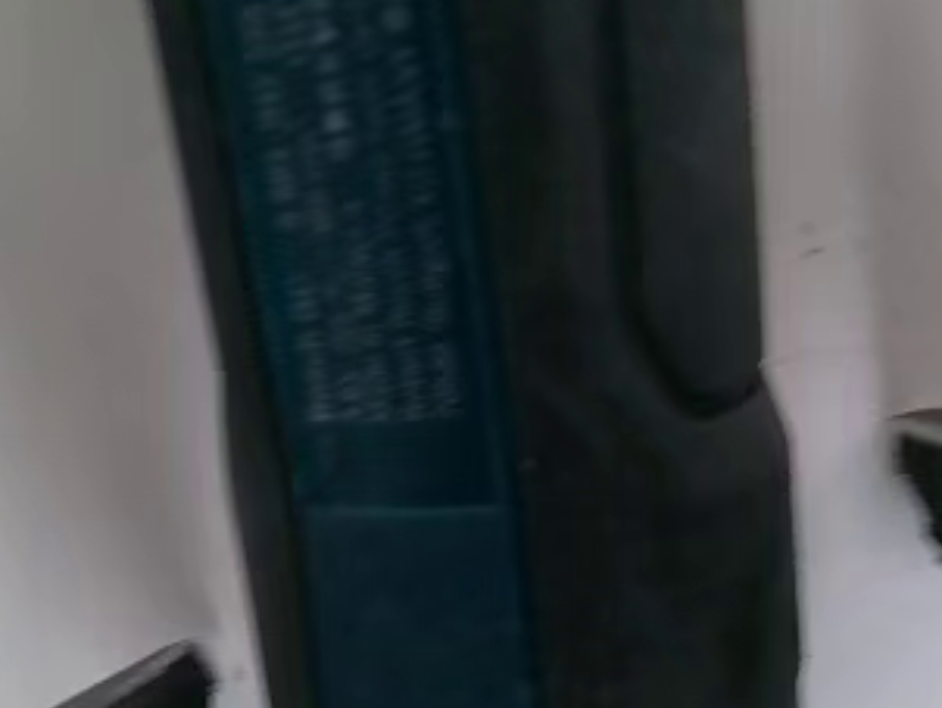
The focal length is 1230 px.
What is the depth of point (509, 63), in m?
0.067
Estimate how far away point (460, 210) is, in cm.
6.8
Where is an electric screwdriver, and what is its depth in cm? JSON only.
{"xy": [453, 29], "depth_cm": 6.6}
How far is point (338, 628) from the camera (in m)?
0.080
